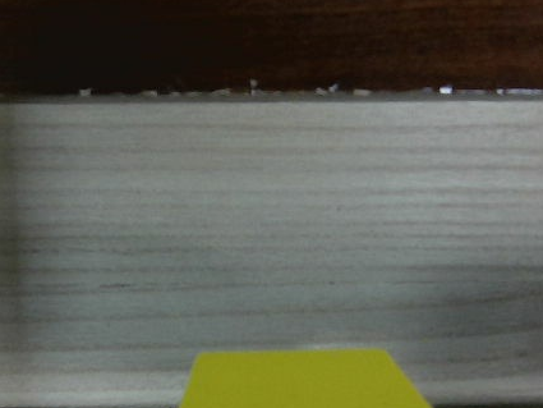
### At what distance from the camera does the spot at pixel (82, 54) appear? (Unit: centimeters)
16.3 cm

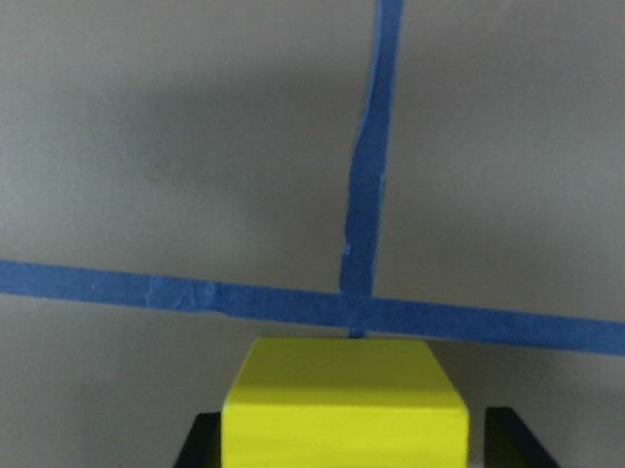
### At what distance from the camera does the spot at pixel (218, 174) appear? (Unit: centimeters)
15.6 cm

